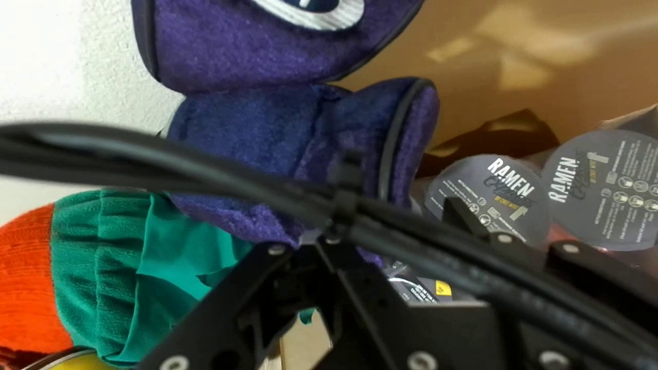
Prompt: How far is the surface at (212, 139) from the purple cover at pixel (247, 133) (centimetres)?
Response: 2.0 centimeters

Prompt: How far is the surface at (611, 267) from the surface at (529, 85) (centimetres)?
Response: 32.7 centimeters

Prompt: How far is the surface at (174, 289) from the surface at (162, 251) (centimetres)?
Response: 3.7 centimeters

